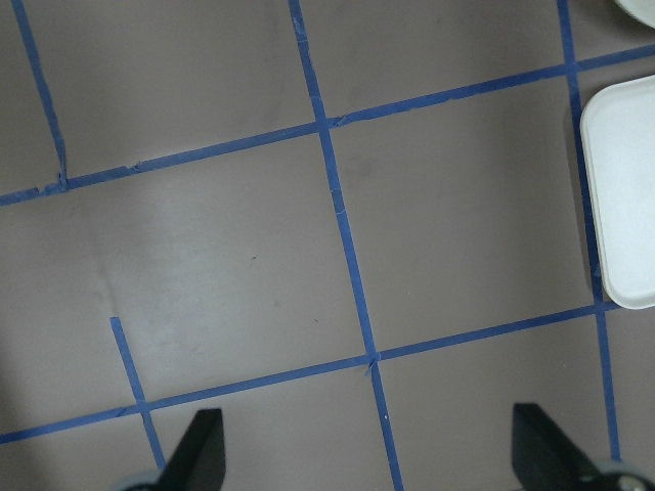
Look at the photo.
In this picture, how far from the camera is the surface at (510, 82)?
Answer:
~44.5 centimeters
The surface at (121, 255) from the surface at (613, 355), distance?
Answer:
~51.6 centimeters
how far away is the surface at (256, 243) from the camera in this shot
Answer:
~47.0 centimeters
